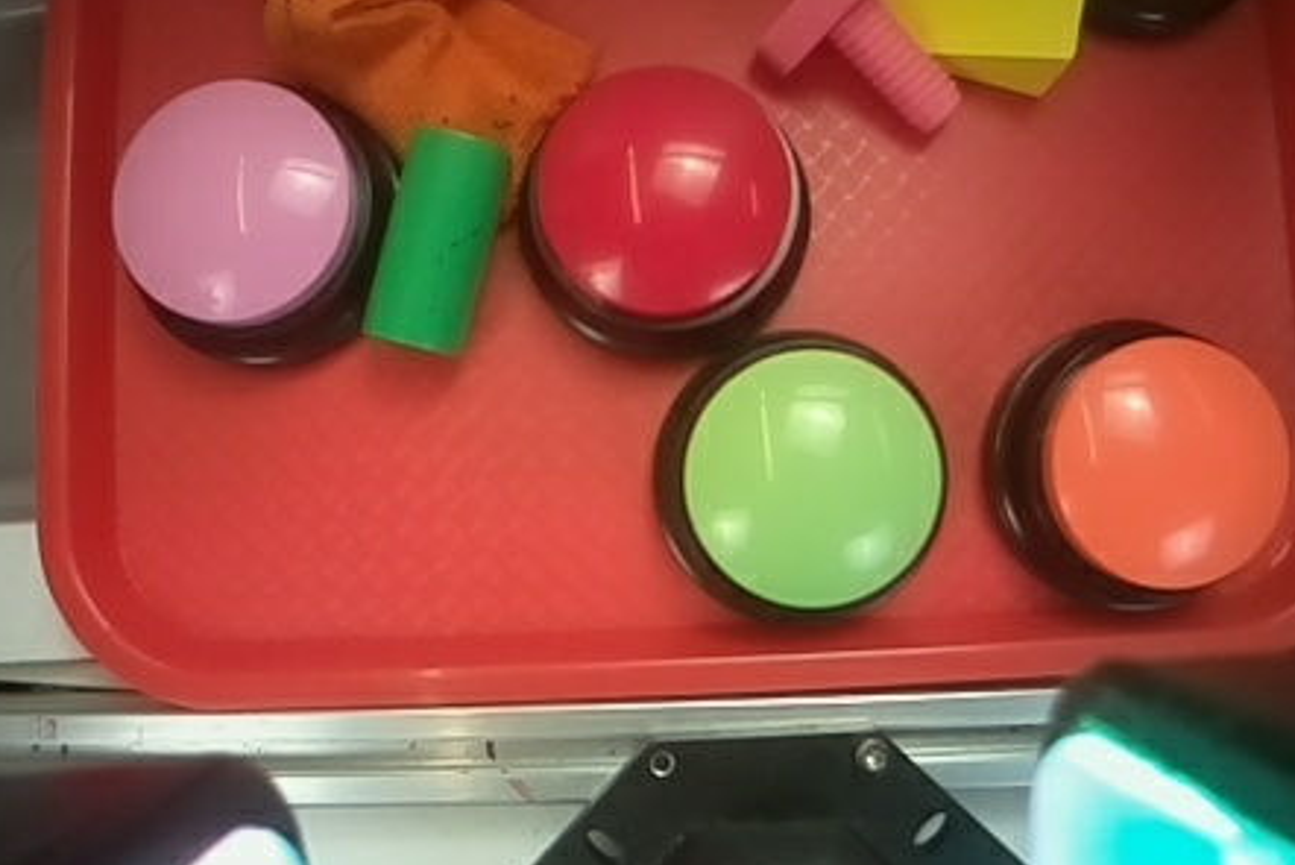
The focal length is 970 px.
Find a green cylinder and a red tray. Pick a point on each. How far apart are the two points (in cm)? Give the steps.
Green cylinder: pixel (435, 241), depth ≈ 26.1 cm
Red tray: pixel (382, 576), depth ≈ 28.7 cm
Gap in the image plane ≈ 9.6 cm
Depth gap = 28.7 - 26.1 = 2.6 cm
Total distance = sqrt(gap in the image plane^2 + depth gap^2) = sqrt(9.6^2 + 2.6^2) = 9.9 cm
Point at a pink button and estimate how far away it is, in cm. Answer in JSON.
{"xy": [238, 212], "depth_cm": 26.3}
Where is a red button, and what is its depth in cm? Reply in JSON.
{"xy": [669, 203], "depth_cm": 26.2}
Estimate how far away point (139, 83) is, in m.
0.29
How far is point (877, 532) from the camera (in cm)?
26.1
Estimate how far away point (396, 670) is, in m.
0.28
